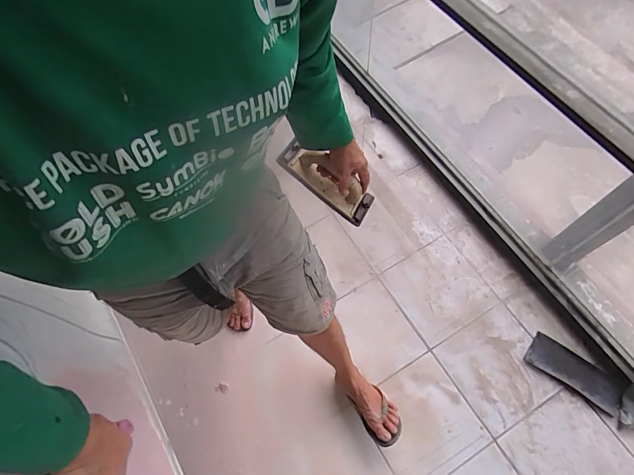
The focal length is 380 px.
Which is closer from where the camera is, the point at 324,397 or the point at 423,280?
the point at 324,397

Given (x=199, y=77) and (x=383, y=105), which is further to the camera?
(x=383, y=105)

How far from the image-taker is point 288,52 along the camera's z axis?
0.289 metres

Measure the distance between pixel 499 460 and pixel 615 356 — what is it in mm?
492

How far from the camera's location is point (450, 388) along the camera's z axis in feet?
3.937

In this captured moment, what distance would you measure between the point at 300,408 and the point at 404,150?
3.678ft

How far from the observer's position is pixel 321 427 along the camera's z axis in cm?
116.7

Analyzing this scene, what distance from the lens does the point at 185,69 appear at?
0.731ft

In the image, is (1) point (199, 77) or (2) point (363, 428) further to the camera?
(2) point (363, 428)

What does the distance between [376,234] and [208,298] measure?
957 millimetres

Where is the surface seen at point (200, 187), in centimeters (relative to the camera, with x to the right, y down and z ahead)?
(-9.4, -4.0, 30.5)

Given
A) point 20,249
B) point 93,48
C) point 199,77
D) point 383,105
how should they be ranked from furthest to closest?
1. point 383,105
2. point 20,249
3. point 199,77
4. point 93,48

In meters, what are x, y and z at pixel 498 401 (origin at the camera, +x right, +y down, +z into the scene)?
(0.572, 0.517, 1.178)

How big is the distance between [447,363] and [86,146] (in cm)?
125.5

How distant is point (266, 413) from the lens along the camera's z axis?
1202mm

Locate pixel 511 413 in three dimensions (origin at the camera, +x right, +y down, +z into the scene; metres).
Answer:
(0.603, 0.548, 1.160)

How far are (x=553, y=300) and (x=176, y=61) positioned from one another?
141.8cm

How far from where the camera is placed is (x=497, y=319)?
1.297 m

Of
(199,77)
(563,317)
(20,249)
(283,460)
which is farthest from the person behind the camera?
(563,317)

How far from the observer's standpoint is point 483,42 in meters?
1.033

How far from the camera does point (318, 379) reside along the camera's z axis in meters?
1.224

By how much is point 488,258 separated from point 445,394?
0.522 metres

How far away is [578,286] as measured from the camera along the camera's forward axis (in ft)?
4.372
